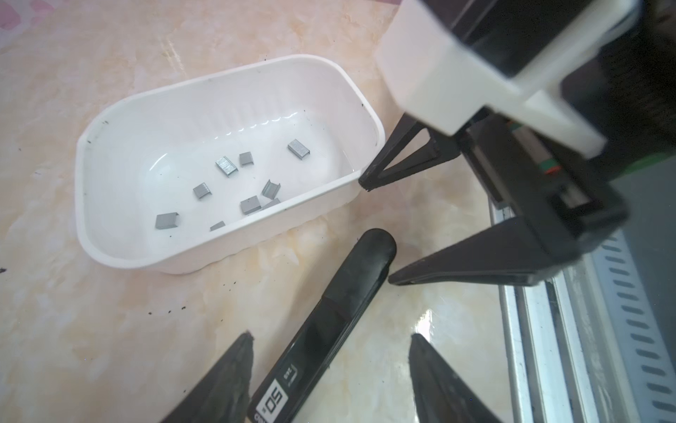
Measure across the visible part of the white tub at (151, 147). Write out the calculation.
Real span ≈ 24.2 cm
Edges: (76, 207), (381, 123)
Span in pixels = sqrt((381 - 76)^2 + (207 - 123)^2) = 316 px
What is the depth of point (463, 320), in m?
0.206
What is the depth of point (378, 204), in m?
0.253
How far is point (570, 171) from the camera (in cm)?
9.4
